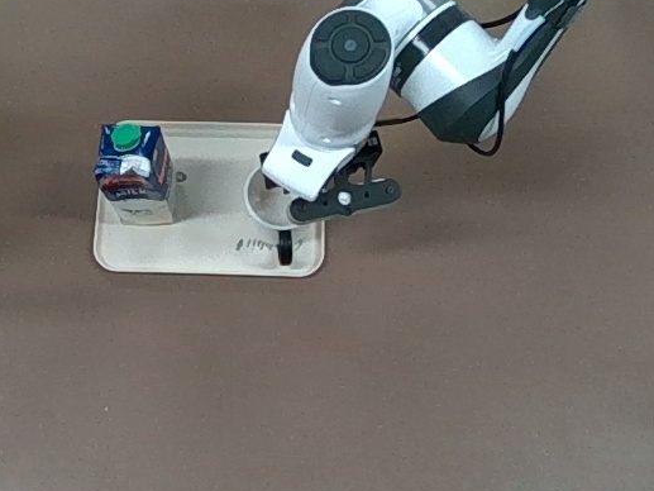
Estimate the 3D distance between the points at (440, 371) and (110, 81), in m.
0.606
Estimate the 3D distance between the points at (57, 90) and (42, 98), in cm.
2.4
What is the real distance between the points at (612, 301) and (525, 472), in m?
0.254
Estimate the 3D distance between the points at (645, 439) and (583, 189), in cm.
33.0
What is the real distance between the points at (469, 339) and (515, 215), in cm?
18.5
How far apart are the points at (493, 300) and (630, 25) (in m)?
0.482
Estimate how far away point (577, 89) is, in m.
1.188
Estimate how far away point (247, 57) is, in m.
1.216
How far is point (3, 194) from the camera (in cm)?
115.2
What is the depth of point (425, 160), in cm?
115.9
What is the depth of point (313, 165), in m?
0.826
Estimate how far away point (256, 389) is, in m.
1.049
